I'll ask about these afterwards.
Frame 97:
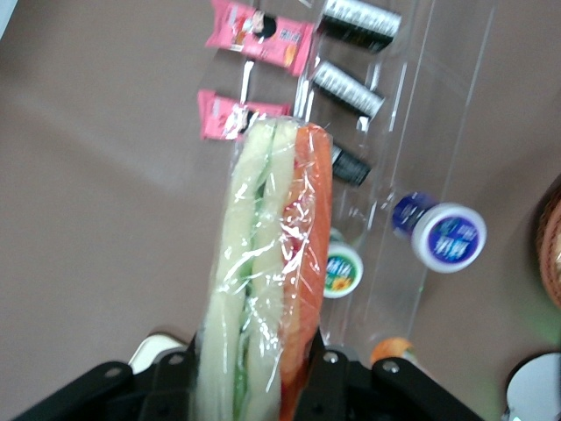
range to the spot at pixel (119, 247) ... 520 mm
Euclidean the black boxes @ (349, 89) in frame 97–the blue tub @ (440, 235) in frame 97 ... 164 mm
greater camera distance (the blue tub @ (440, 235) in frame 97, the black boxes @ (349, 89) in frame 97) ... the black boxes
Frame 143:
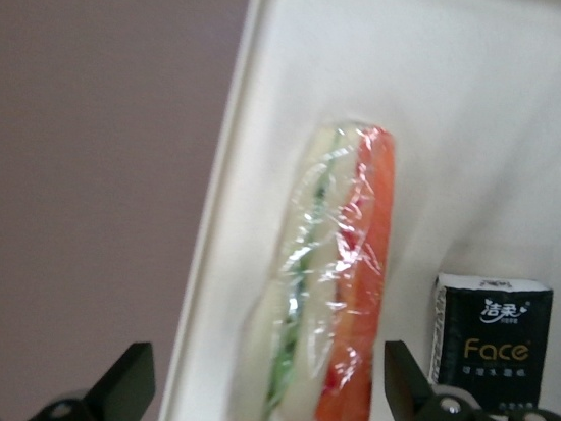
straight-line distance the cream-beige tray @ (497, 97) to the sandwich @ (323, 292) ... 133 mm
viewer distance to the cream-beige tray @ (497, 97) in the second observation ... 194 mm
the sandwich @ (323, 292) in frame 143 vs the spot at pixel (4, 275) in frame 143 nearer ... the sandwich @ (323, 292) in frame 143
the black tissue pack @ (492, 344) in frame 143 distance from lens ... 192 mm
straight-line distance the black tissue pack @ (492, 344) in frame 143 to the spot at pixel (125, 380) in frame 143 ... 170 mm
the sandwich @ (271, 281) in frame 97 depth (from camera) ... 131 mm
